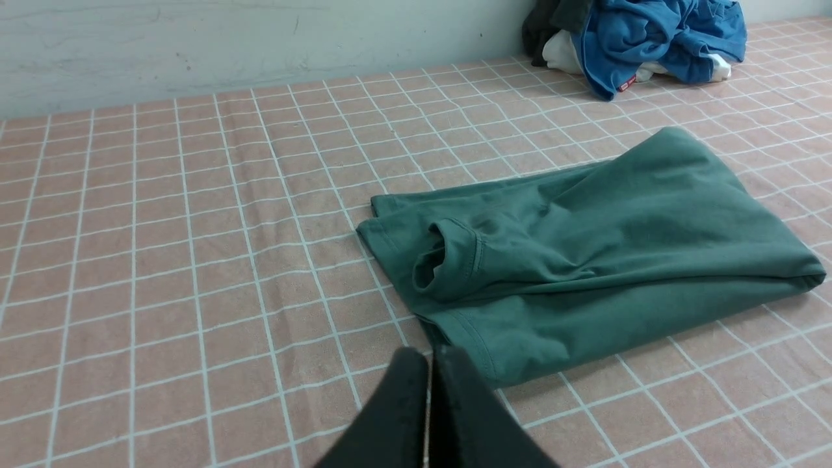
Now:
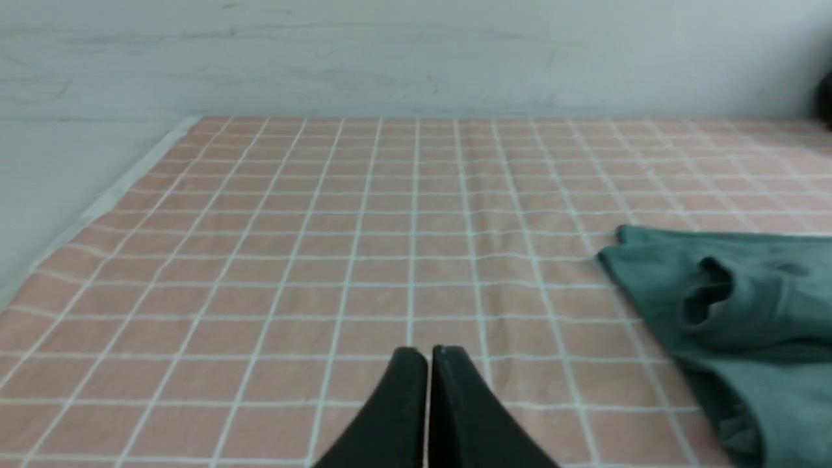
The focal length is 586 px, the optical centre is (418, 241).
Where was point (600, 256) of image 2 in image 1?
[358, 231]
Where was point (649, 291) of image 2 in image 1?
[396, 257]
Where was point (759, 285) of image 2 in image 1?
[462, 247]
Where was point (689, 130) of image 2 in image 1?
[427, 81]
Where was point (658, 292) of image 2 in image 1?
[403, 257]
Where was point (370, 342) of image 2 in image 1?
[166, 364]
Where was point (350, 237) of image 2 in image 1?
[126, 257]
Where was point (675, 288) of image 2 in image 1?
[416, 250]
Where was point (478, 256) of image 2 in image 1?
[256, 252]
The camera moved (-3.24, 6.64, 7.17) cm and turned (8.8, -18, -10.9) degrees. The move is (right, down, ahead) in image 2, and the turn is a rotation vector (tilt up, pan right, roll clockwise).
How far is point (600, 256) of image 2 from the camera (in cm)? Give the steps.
Same point in image 1: (358, 231)
Lens distortion: small
Corrected for the turn = (358, 231) rotated by (-8.8, 18, 10.9) degrees = (538, 329)
Shift in y = 329 - 256 = 73 px
Pixels from centre = 329 - 241 = 88 px
Depth = (focal length * move down - pixels from centre * move ahead) / shift = (586 * 6.64 - 88 * 7.17) / 73 = (3891.04 - 630.96) / 73 = 3260.08 / 73 = 44.7 cm
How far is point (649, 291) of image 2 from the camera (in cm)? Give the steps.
Same point in image 1: (396, 257)
Lens distortion: small
Corrected for the turn = (396, 257) rotated by (-8.8, 18, 10.9) degrees = (573, 364)
Shift in x = 573 - 649 = -76 px
Pixels from centre = 573 - 418 = 155 px
Depth = (focal length * move right - pixels from centre * move ahead) / shift = (586 * (-3.24) - 155 * 7.17) / (-76) = (-1898.64 - 1111.35) / (-76) = -3009.99 / (-76) = 39.6 cm
